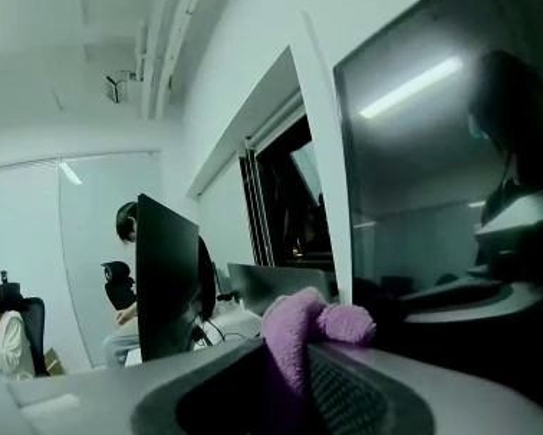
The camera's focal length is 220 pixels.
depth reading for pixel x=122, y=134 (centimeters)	232
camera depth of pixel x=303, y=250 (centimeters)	147
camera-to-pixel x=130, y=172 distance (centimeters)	232
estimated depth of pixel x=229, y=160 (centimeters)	171
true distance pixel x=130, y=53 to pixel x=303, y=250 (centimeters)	324
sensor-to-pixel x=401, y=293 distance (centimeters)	8
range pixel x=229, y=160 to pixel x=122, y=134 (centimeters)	170
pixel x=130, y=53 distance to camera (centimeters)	219
